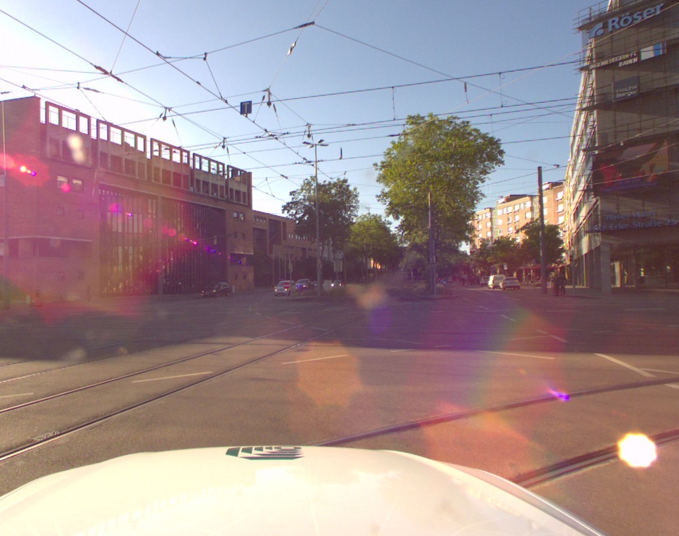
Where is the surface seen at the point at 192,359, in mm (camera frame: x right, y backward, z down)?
(-3185, -9403, 1925)

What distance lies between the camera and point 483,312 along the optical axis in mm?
21858

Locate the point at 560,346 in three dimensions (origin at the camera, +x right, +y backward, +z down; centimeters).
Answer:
(468, -1117, 171)

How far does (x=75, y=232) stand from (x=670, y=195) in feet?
169

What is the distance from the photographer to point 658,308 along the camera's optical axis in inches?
861

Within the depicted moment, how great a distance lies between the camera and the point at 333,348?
10928 mm

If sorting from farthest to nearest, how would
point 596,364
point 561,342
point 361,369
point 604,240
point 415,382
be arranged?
point 604,240, point 561,342, point 596,364, point 361,369, point 415,382

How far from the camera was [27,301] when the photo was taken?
39.6 metres

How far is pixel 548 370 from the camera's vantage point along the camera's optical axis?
827 centimetres

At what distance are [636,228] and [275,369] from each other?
39.3 m

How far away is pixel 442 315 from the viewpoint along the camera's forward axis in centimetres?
2043

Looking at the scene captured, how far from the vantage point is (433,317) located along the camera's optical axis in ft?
63.9

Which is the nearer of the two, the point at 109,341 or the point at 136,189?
the point at 109,341

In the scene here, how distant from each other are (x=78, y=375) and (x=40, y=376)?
0.78 metres

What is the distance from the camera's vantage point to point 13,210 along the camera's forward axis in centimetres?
4028

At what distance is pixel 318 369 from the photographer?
8.19 m

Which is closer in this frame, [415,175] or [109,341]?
[109,341]

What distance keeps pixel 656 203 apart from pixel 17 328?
42870 mm

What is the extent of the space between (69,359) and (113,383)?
3.11 meters

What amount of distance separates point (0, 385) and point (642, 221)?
4172 centimetres

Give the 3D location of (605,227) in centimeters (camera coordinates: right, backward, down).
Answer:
(1963, -3963, -306)

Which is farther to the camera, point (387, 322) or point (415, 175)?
point (415, 175)

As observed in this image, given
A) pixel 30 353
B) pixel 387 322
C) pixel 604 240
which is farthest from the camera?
pixel 604 240
